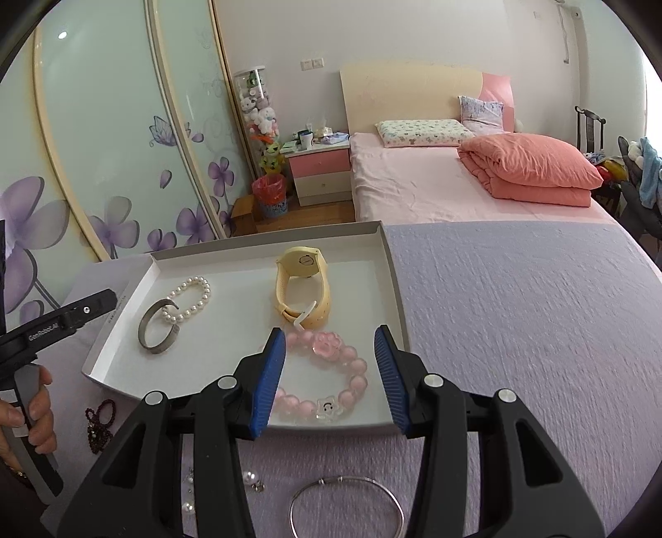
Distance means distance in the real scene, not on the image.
How distant is pixel (238, 267) from pixel (298, 429)? Round it.
22 cm

Is pixel (298, 429) at less than 5 cm from the camera? Return a boolean.
false

Distance of pixel (316, 168) from the lens? Round it.
177 cm

Taking depth into account, what's the distance between pixel (243, 145) and pixel (317, 409)? Round it.
222 cm

Can you tell me whether pixel (524, 271) or pixel (238, 267) is closer to the camera?
pixel (524, 271)

What's the length of the vector from pixel (316, 168) to pixel (524, 271)? Round it.
174 cm

Depth-wise, pixel (243, 145) or pixel (317, 409): which comes first?
pixel (317, 409)

